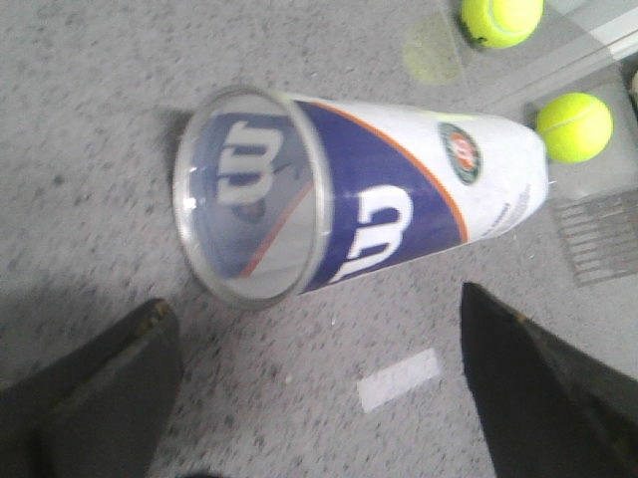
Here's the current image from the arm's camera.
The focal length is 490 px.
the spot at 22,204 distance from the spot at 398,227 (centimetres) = 11.6
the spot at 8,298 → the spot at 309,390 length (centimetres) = 11.5
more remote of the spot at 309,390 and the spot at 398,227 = spot at 309,390
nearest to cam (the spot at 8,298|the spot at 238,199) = spot at 8,298
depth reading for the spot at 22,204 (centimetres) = 14.9
